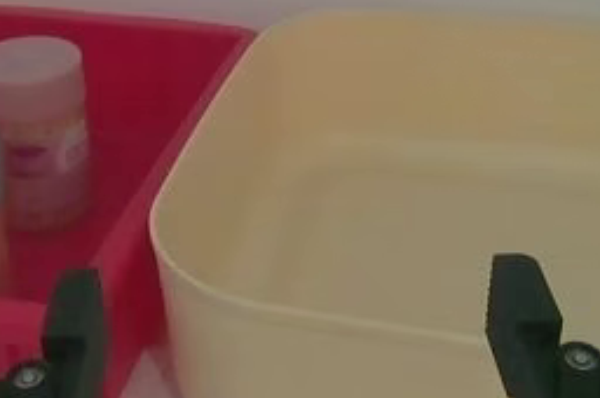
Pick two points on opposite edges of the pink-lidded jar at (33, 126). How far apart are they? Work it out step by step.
Real span ≈ 8.9 cm
Opposite edges: (22, 37), (46, 228)
Span in the image = sqrt((46 - 22)^2 + (228 - 37)^2) = 193 px
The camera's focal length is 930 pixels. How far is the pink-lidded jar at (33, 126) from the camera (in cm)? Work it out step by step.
Distance = focal length * real span / span in the image = 930 * 8.9 / 193 = 42.9 cm
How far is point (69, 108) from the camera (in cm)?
41.2
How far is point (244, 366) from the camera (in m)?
0.291
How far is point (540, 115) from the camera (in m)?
0.498
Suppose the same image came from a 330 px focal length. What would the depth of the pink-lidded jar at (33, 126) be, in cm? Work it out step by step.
Distance = focal length * real span / span in the image = 330 * 8.9 / 193 = 15.2 cm
